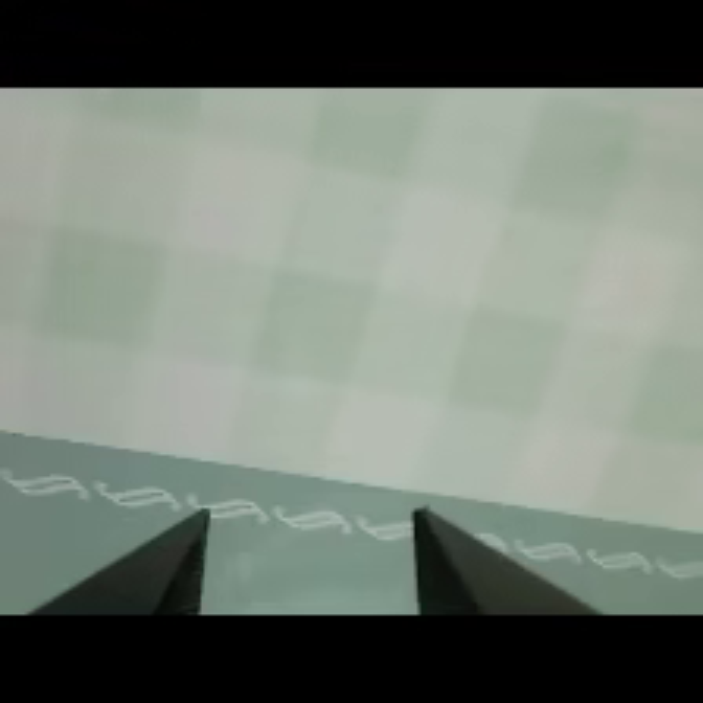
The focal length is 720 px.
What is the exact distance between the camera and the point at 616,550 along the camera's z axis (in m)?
0.33

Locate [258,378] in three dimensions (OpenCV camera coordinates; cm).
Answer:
(-1.8, -0.5, 28.7)

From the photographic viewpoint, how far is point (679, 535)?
33.3cm

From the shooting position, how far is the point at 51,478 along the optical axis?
28.7cm

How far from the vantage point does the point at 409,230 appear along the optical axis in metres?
0.28

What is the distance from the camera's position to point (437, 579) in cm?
17.2

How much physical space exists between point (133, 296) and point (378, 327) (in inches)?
3.78

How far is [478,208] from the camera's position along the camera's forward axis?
279 millimetres

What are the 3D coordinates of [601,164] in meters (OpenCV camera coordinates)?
(0.115, -0.088, 0.280)

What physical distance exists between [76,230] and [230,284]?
5.9 cm

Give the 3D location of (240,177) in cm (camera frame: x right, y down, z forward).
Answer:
(-2.4, -7.9, 26.6)

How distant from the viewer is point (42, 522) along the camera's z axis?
0.29m

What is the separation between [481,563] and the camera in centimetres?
15.6

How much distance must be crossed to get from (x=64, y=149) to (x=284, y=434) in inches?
5.31

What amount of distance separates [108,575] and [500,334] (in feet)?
0.66

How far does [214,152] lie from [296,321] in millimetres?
70

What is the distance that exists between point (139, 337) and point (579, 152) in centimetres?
18.4

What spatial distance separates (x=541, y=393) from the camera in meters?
0.30
